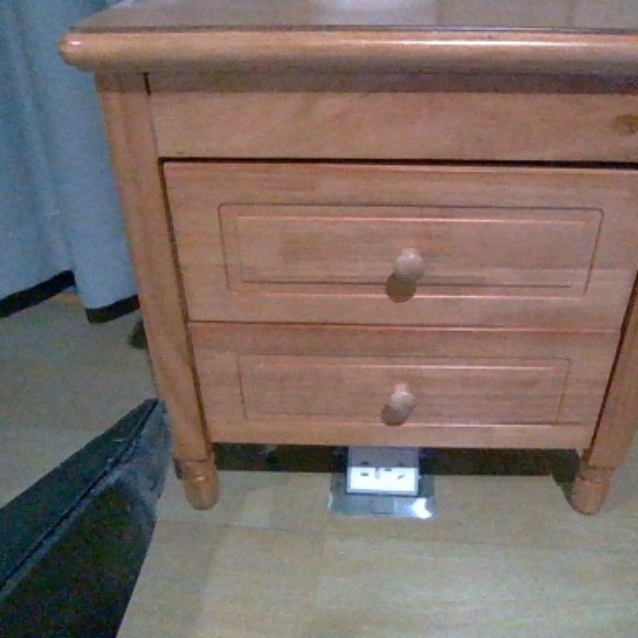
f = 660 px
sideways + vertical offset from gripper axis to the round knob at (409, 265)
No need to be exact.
Right by 2 centimetres, then down by 17 centimetres.
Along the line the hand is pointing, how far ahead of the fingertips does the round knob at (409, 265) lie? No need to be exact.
Approximately 37 centimetres.
